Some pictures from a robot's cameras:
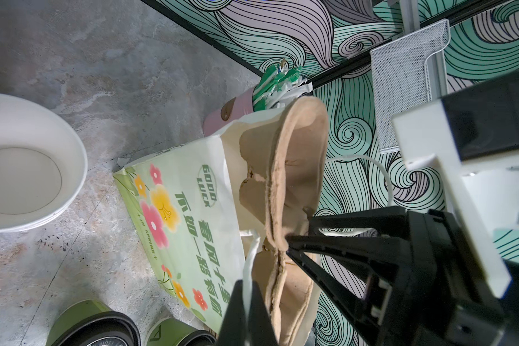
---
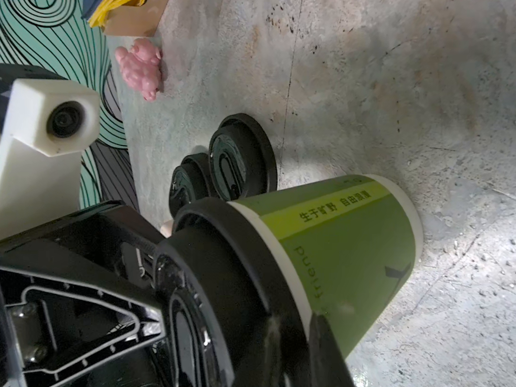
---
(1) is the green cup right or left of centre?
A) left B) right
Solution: B
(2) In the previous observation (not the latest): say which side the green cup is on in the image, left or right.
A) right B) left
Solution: B
